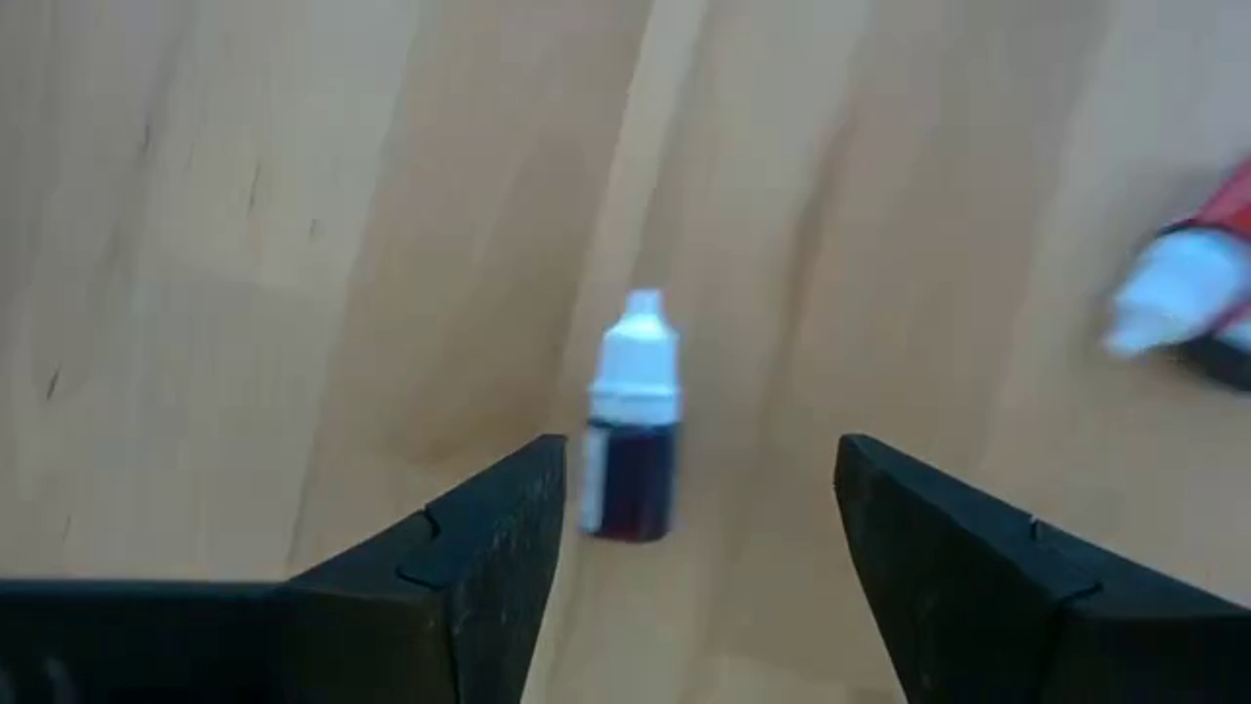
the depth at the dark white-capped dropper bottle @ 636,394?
5 inches
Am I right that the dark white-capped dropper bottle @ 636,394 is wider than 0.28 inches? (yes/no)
yes
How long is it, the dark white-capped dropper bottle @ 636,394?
2 inches
